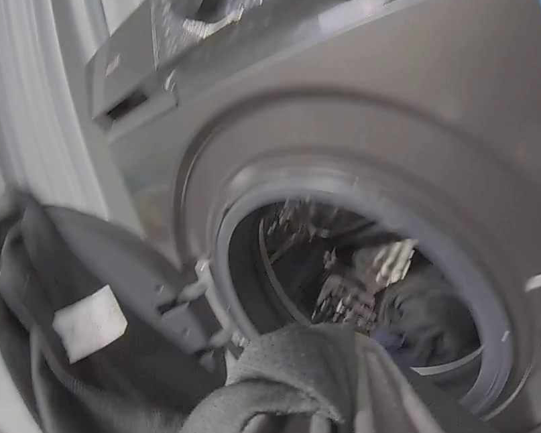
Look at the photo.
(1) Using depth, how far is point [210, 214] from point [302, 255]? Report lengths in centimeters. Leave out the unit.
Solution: 31.3
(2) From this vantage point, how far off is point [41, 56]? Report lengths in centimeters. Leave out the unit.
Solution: 129.9
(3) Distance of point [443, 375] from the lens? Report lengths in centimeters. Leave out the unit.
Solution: 35.7
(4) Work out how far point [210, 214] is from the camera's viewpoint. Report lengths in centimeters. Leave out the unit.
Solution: 39.4
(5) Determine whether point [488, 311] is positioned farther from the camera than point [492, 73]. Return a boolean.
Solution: true
